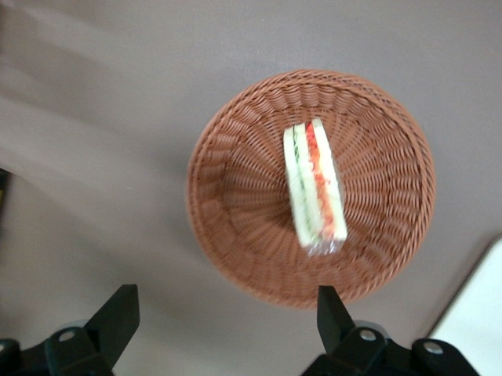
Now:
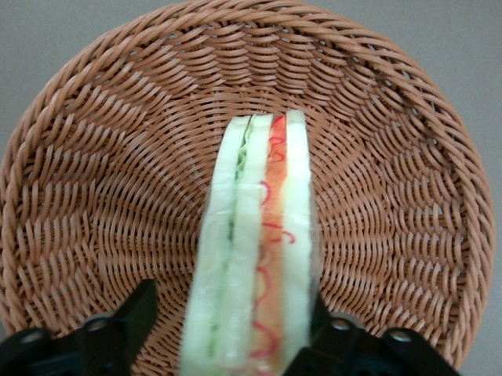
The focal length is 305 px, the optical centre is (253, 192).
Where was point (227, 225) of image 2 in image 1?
[300, 183]
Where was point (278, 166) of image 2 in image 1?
[314, 151]
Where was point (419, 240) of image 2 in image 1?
[399, 167]
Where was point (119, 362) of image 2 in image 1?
on the gripper
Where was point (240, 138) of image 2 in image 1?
[291, 141]
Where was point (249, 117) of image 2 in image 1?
[292, 127]
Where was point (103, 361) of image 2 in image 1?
on the gripper
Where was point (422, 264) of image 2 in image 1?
[403, 180]
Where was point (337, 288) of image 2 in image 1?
[361, 204]
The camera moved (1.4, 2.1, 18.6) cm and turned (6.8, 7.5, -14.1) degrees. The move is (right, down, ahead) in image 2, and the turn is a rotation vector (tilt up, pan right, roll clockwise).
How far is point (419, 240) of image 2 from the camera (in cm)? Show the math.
Same point in image 1: (399, 167)
Lens distortion: small
With the camera's turn undone = (399, 167) rotated by (-6.8, -7.5, 14.1) degrees = (351, 233)
Shift in x = 351 - 419 = -68 px
Pixels from centre = 351 - 253 = 98 px
Depth = (focal length · move right - pixels from centre · move ahead) / shift = (305 · 1.4 - 98 · 18.6) / (-68) = (427 - 1822.8) / (-68) = -1395.8 / (-68) = 20.5 cm
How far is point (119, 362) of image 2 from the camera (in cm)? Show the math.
Same point in image 1: it moves with the camera, so can't triangulate
Depth ≈ 8.5 cm
